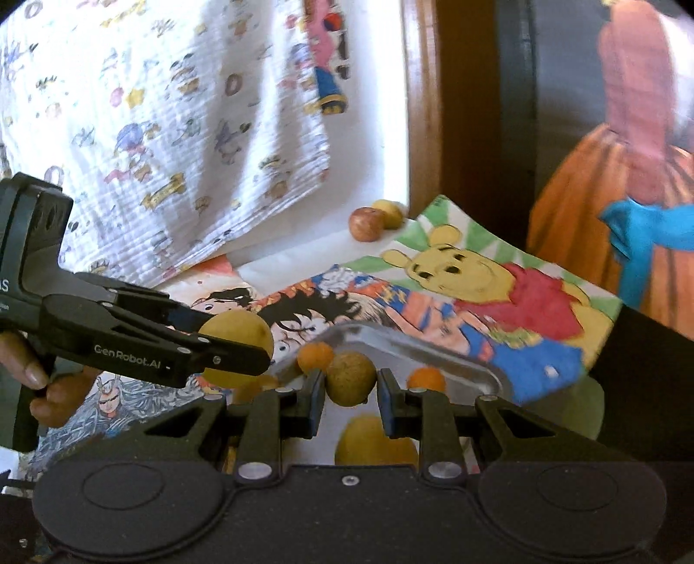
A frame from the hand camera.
Query: What depth does the camera see the spot at pixel (192, 158) at (cm)? A rough figure will do. Write numbers in words.
Result: thirty-eight centimetres
Query: What depth does the camera see the spot at pixel (374, 345) at (cm)? A rough figure will do. Write numbers in words.
Result: thirty-four centimetres
Query: What depth does the camera see the spot at pixel (490, 373) at (cm)? A rough figure will do. Write numbers in words.
Result: twenty-six centimetres
Query: What depth does the camera see the spot at pixel (251, 443) at (cm)? A rough figure will do. Write numbers in words.
Result: six centimetres
Query: What depth does the camera see the spot at pixel (306, 320) at (cm)? A rough figure will do. Write numbers in words.
Result: thirty-nine centimetres
Query: What depth does the camera see the spot at pixel (622, 381) at (cm)? A rough figure will do. Write numbers in words.
Result: fifty-four centimetres
Query: Could you work out the distance between the spot at pixel (306, 320) and the spot at pixel (241, 217) (cm)? A rough figure will do. Write numbers in words.
Result: twenty-one centimetres
Query: The spot at pixel (241, 217) — depth (cm)? A rough figure will do. Write numbers in words.
Result: forty-seven centimetres
